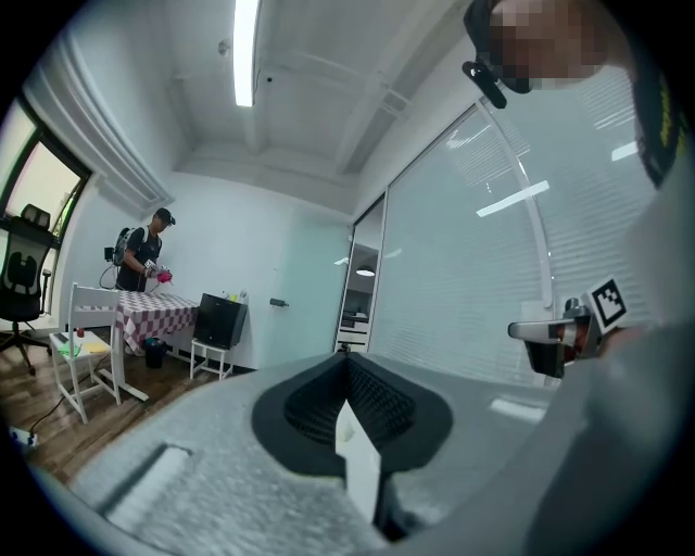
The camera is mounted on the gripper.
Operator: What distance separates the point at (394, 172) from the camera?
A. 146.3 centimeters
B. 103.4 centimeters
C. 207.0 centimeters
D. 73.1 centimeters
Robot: A
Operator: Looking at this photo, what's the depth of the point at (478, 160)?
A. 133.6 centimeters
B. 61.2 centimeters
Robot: B
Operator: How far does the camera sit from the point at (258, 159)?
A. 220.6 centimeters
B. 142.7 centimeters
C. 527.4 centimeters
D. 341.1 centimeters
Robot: A
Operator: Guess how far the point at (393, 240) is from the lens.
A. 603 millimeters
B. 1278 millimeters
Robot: B
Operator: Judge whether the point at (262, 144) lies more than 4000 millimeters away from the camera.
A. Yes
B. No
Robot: B
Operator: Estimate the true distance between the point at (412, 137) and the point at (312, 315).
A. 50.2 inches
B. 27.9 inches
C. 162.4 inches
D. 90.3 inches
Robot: D
